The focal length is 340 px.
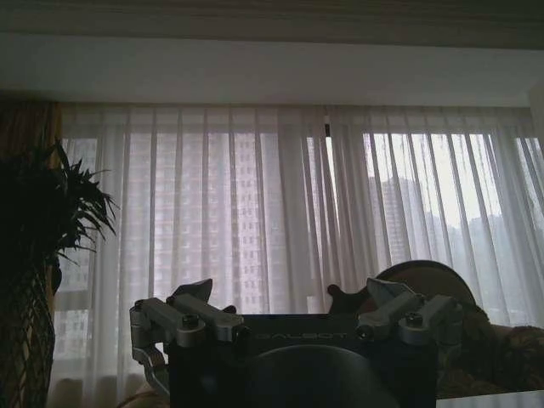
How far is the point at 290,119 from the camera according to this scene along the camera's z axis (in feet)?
8.40

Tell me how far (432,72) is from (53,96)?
2.39 m

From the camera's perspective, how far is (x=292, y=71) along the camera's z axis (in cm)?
197.8

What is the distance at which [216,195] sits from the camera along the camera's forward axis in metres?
2.35

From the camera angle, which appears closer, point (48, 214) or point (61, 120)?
point (48, 214)

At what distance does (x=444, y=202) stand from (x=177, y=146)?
2058 millimetres

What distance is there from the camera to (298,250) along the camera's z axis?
7.674 feet

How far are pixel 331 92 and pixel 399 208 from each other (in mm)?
1003

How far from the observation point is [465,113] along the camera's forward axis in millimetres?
2767

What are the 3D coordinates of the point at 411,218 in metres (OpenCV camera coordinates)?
(1.051, 0.084, 2.511)

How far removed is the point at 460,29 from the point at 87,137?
2.44 meters

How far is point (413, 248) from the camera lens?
2.46 m

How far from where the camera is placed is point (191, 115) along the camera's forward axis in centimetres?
246.9

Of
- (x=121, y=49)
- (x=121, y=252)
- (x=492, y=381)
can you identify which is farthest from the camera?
(x=121, y=252)

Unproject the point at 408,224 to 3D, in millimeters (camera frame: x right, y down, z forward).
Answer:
(1018, 134, 2494)

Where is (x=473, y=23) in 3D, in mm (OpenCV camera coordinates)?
(1106, -1010, 1826)

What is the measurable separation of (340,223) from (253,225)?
2.066ft

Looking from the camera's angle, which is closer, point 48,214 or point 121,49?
point 48,214

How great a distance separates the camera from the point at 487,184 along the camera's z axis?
2641 millimetres

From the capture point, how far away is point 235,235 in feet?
7.56

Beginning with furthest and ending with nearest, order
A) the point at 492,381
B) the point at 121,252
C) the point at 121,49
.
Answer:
the point at 121,252 > the point at 121,49 > the point at 492,381

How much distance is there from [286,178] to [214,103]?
734 millimetres

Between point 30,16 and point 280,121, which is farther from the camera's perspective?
point 280,121
